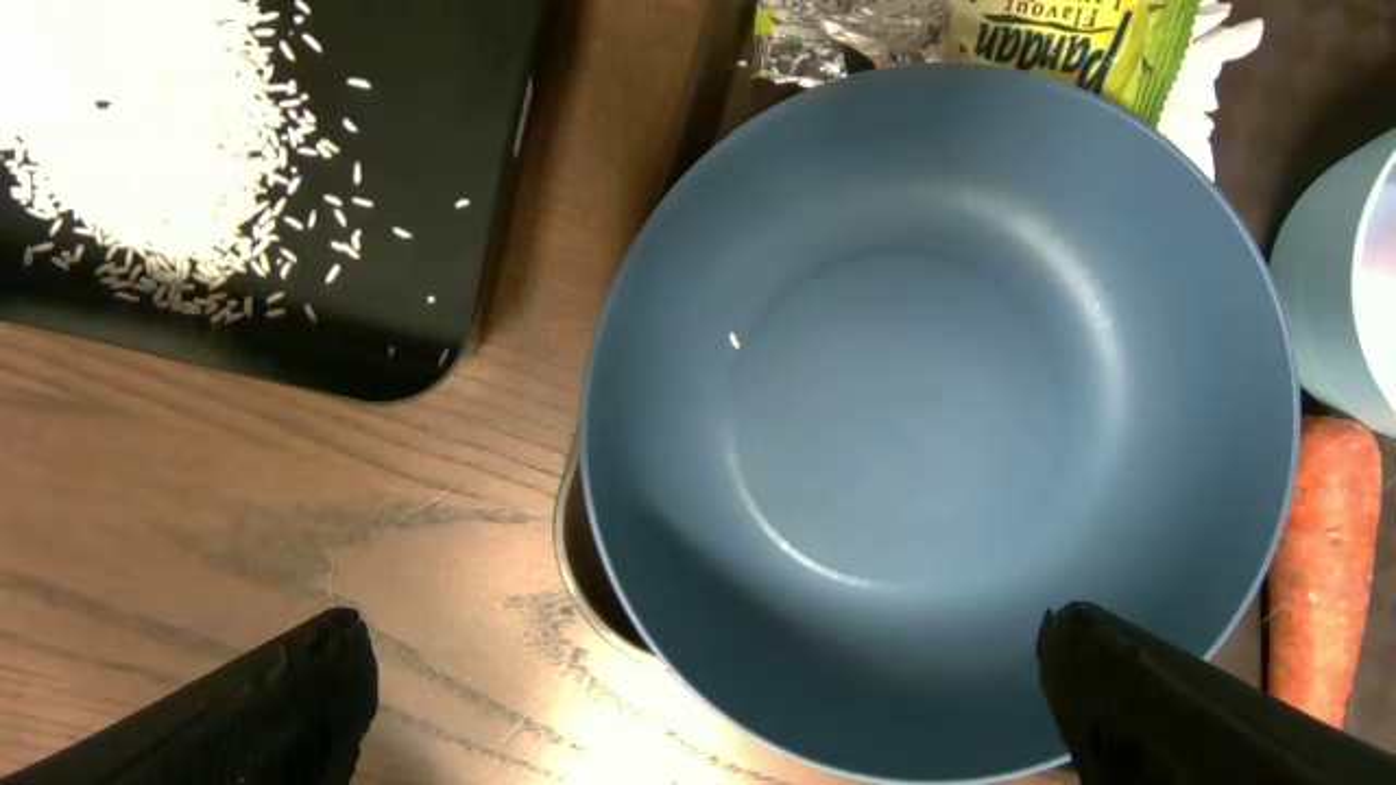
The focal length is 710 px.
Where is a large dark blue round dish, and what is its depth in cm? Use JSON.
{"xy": [943, 406], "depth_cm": 24.2}
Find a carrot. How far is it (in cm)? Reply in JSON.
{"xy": [1320, 574], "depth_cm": 22.7}
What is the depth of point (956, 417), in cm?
24.2
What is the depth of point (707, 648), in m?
0.208
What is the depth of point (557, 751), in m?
0.247
